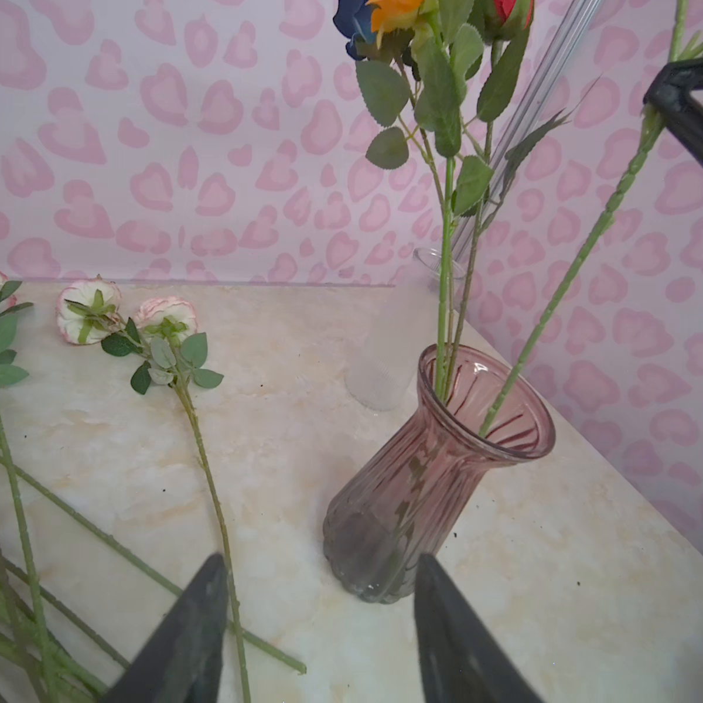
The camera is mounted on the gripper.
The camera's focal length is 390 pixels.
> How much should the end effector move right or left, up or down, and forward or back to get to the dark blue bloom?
right by 3.1 centimetres, up by 16.4 centimetres and forward by 33.3 centimetres
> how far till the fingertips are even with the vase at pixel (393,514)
15.9 centimetres
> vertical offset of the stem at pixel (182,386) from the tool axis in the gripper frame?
down by 14.5 centimetres
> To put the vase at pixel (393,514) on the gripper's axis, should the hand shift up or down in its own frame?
down
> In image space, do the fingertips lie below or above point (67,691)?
above
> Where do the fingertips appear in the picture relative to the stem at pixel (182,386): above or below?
below
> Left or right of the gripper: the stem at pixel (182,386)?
left
